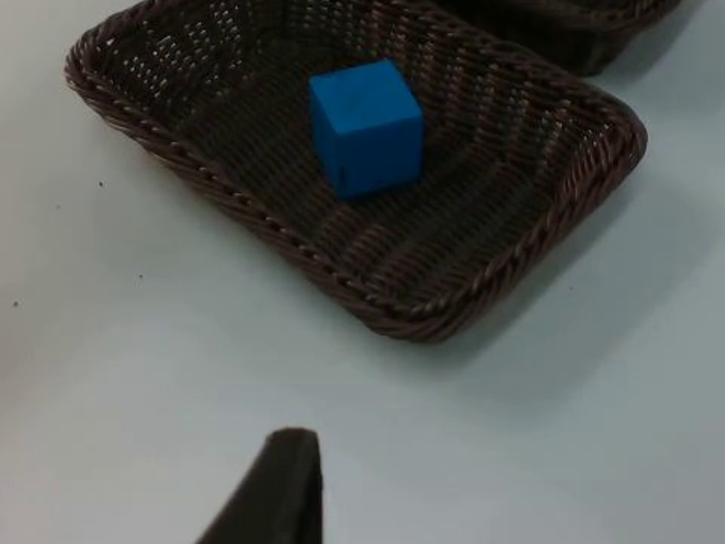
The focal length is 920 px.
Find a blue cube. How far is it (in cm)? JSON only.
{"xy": [367, 117], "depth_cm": 48.0}
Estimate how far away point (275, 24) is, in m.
0.605
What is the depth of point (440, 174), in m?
0.523
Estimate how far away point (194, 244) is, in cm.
50.8
